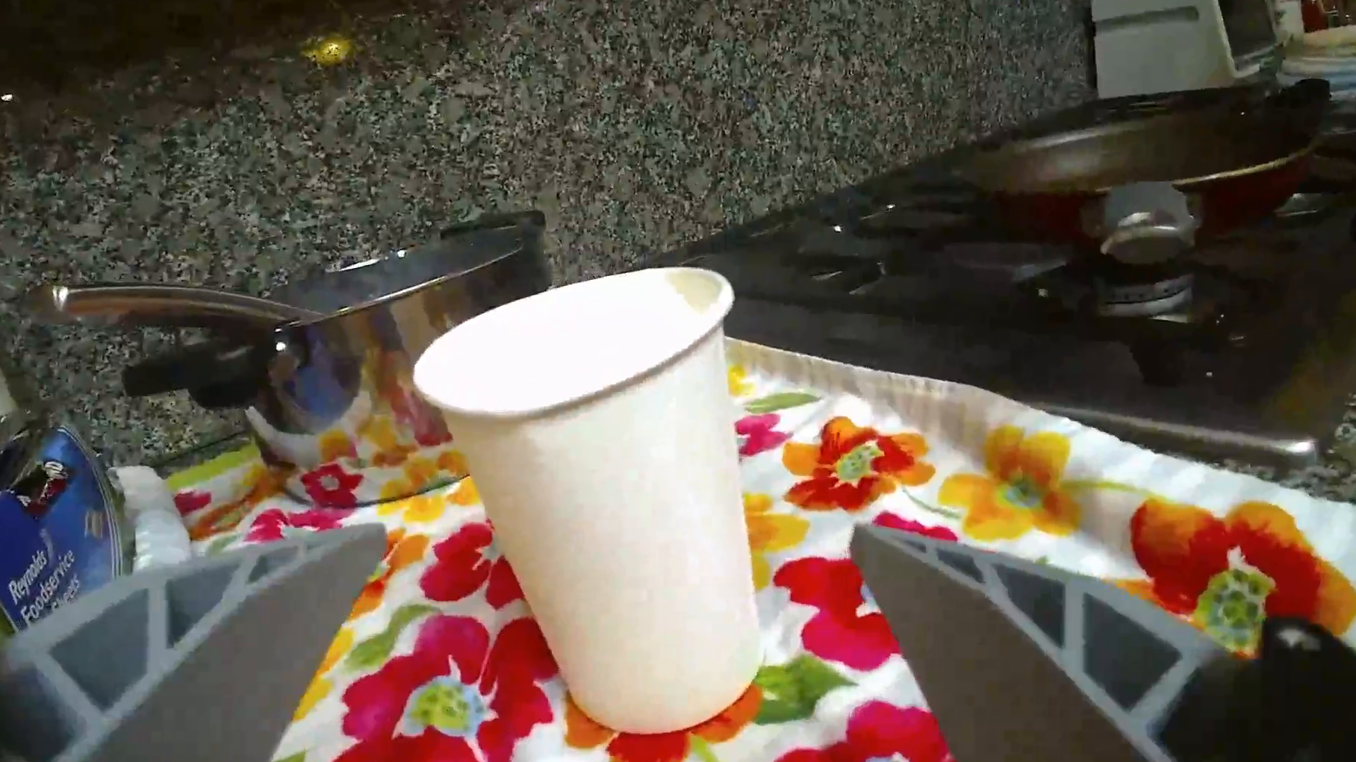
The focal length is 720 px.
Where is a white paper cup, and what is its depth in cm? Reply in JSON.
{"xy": [579, 395], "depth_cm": 14.3}
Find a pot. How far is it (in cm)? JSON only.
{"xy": [313, 360], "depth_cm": 33.1}
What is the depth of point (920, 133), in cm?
90.2
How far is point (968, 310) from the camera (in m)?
0.368
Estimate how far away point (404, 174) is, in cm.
60.2
